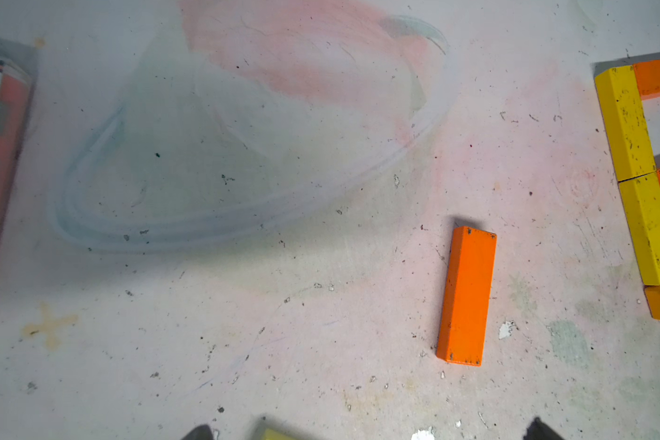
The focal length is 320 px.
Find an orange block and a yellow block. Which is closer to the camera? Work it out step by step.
Orange block: at (471, 266), depth ~ 22.1 cm
Yellow block: at (615, 82), depth ~ 26.8 cm
Depths: 22.1 < 26.8
Closer to the camera: orange block
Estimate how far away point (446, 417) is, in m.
0.226
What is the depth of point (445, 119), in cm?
23.6
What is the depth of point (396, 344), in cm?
21.8
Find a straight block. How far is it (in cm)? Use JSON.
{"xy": [640, 191], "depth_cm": 27.0}
